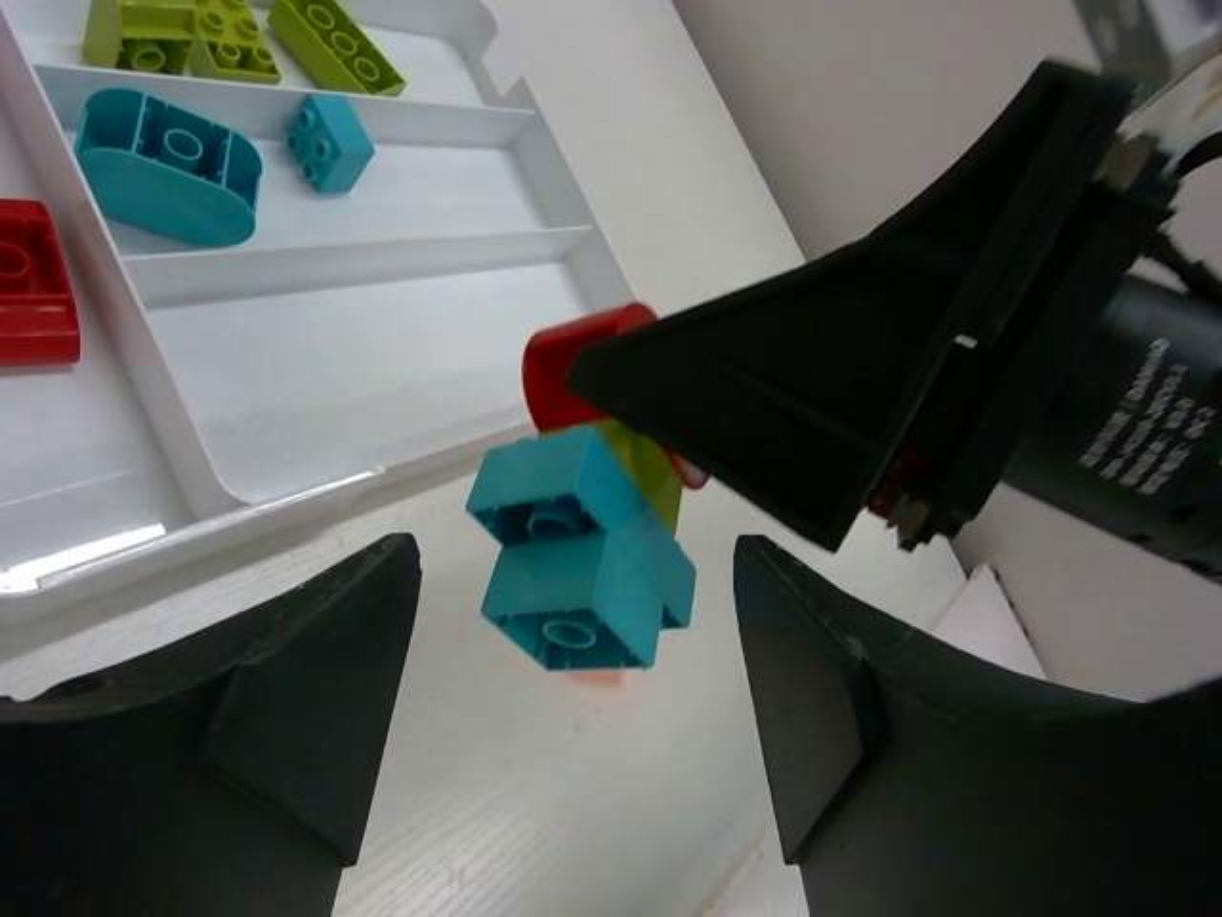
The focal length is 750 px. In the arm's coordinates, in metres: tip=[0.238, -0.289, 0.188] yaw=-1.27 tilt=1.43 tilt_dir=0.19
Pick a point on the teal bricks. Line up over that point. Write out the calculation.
Teal bricks: at (585, 574)
Where the gripper would land: (498, 596)
Error right in the picture ≈ 0.012 m
Error up in the picture ≈ 0.002 m
Picture right, in the arm's axes = (cos(yaw), sin(yaw)) = (cos(-1.27), sin(-1.27)) = (0.296, -0.955)
Picture up, in the arm's axes = (-sin(yaw), cos(yaw)) = (0.955, 0.296)
Move = error right * picture right + error up * picture up = 0.012 * (0.296, -0.955) + 0.002 * (0.955, 0.296) = (0.005, -0.011) m
Target = tip + move = (0.238, -0.289) + (0.005, -0.011) = (0.243, -0.300) m
Length of the move = sqrt(0.005^2 + (-0.011)^2) = 0.012 m
Lined up before the move (within 0.02 m)? 0.012 < 0.02, so yes
